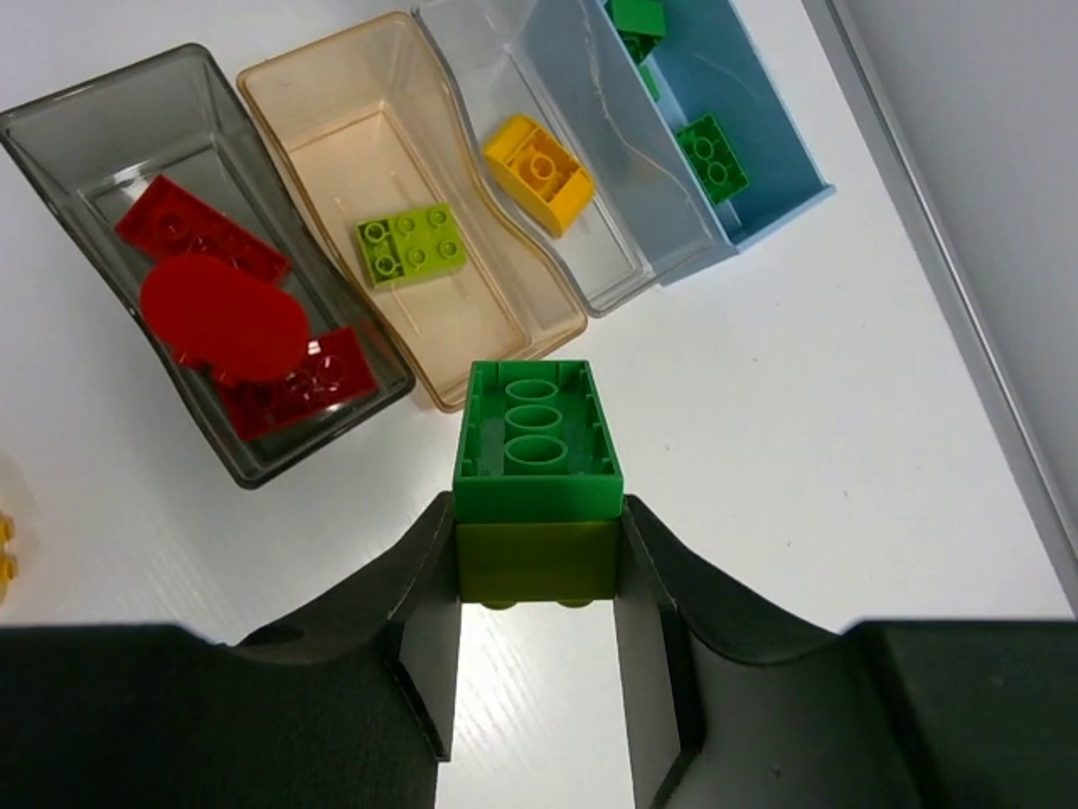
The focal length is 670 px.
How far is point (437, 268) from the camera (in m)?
0.33
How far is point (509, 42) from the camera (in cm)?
36.9
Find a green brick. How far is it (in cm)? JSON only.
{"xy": [536, 462], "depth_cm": 12.7}
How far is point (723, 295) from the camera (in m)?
0.41
